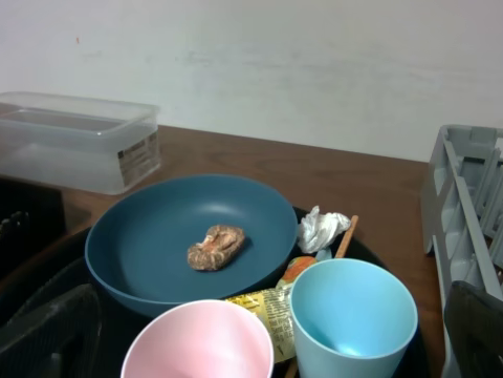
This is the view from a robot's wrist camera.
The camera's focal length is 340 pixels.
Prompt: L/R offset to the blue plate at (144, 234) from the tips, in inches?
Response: Looks like 5.7 in left.

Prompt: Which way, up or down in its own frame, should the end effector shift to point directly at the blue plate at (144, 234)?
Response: It's down.

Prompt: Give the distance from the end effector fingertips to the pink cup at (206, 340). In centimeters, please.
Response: Around 13.8 cm, I'd say.

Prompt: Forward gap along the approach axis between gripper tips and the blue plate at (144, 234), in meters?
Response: 0.250 m ahead.

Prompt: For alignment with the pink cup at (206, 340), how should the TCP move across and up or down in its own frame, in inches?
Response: Move 1.6 in left and 4.1 in down.

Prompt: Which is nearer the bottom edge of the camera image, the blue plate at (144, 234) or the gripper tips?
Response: The gripper tips are closer to the bottom edge than the blue plate at (144, 234).

